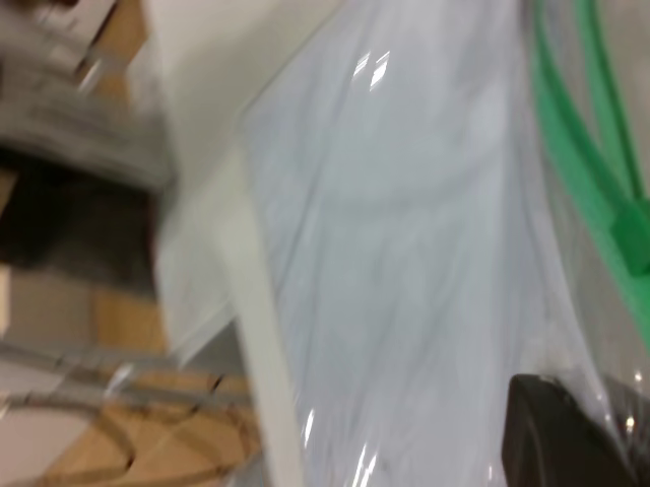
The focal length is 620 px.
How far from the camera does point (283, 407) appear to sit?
0.321 metres

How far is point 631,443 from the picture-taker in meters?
0.109

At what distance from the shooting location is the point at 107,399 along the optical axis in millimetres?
912

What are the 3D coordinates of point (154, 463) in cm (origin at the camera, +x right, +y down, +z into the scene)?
(-43.5, 57.0, 164.8)

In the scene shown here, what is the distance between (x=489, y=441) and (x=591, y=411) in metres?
0.079

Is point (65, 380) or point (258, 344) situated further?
point (65, 380)

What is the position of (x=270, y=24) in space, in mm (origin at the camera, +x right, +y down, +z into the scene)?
(-31, -145, 401)

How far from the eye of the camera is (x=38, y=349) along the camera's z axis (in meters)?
0.808

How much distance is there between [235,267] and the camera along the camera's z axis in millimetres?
378

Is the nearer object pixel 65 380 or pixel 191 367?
pixel 65 380

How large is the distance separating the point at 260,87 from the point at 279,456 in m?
0.225

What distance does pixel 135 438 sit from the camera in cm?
174.0

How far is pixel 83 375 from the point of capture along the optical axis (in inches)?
34.26

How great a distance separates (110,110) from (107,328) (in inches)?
33.06

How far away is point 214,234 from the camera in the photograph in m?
0.402

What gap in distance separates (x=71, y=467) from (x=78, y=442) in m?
0.086

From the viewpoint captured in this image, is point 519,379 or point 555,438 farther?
point 519,379

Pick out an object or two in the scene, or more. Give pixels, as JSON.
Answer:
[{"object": "slider", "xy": [635, 244]}]
